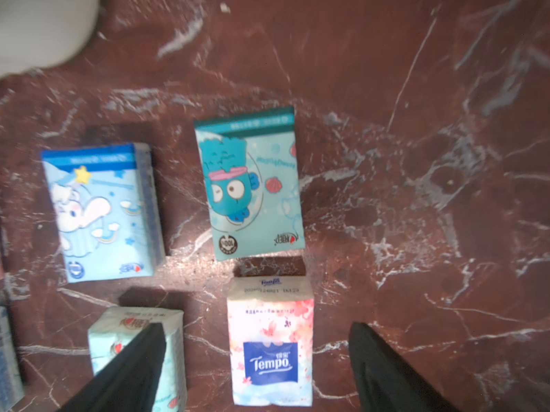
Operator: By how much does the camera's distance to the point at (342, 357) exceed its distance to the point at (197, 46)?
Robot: roughly 49 millimetres
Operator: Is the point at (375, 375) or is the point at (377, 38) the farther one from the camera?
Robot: the point at (377, 38)
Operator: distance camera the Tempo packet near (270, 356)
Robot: roughly 145 millimetres
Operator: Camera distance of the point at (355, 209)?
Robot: roughly 158 millimetres
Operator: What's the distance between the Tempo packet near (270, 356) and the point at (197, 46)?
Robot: roughly 181 millimetres
